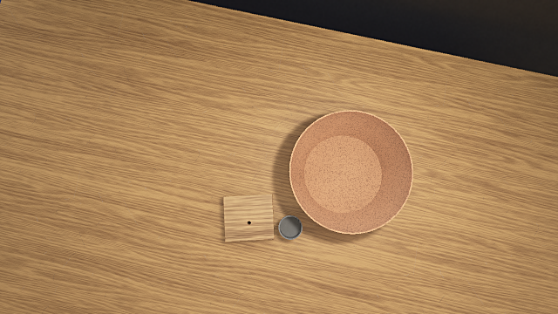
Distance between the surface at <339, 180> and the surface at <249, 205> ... 20 cm
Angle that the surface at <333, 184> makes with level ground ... 0°
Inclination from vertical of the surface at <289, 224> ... 90°
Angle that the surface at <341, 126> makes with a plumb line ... 23°
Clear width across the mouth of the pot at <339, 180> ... 23 cm
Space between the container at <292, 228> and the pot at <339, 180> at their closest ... 4 cm
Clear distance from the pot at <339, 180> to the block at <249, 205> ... 6 cm
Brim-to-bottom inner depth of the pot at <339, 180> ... 10 cm
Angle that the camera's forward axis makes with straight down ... 6°
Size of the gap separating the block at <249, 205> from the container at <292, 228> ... 1 cm
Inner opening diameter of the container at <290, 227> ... 4 cm
